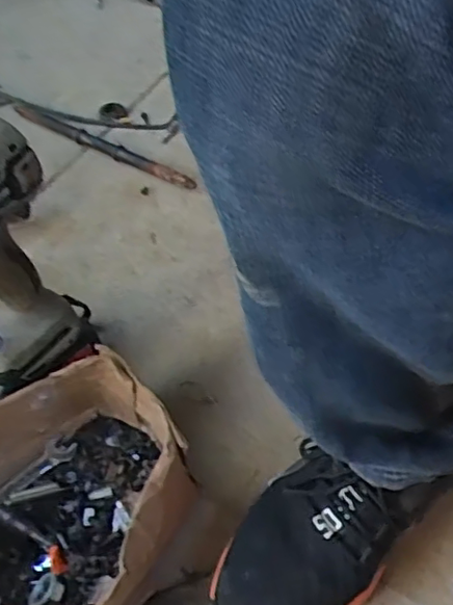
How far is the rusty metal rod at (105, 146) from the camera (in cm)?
81.1
